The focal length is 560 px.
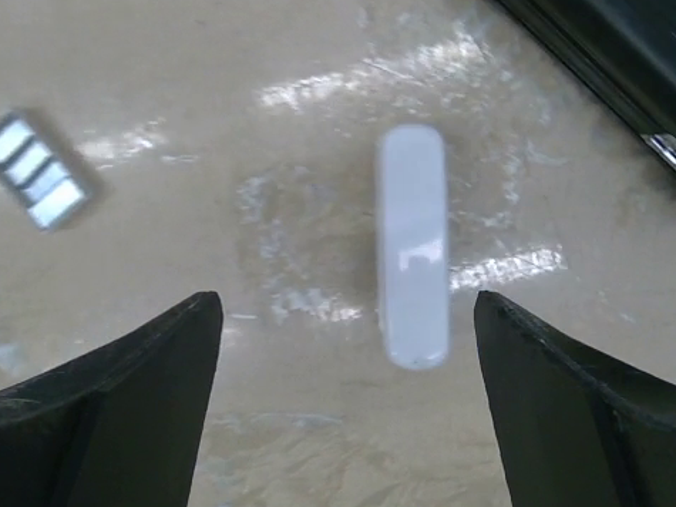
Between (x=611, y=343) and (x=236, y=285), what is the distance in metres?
0.20

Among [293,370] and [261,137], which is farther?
[293,370]

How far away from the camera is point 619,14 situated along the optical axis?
198 millimetres

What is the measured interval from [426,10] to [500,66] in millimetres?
44

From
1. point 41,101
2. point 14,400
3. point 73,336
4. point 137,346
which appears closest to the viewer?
point 14,400

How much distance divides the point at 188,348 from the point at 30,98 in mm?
209

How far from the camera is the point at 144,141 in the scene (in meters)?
0.27

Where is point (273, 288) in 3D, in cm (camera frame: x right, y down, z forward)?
(-3.2, 1.7, 28.5)

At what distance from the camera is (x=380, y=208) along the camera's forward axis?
0.24 metres

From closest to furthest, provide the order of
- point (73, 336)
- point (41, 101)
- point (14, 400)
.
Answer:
point (14, 400) < point (41, 101) < point (73, 336)

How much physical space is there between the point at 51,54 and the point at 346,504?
27.5cm

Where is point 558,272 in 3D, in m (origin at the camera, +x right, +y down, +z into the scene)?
(0.111, 0.010, 0.280)

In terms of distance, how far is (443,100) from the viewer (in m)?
0.27

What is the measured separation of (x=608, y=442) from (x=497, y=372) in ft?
0.18

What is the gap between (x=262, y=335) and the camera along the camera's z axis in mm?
291

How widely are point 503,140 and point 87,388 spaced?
0.754ft

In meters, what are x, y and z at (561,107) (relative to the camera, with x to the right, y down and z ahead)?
(0.107, -0.070, 0.264)

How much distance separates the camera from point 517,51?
25.9 centimetres

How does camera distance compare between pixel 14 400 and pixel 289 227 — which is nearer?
pixel 14 400

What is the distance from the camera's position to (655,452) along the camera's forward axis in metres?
0.06

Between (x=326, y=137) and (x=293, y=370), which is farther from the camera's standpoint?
(x=293, y=370)

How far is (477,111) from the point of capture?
26.5cm

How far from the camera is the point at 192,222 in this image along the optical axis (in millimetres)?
280
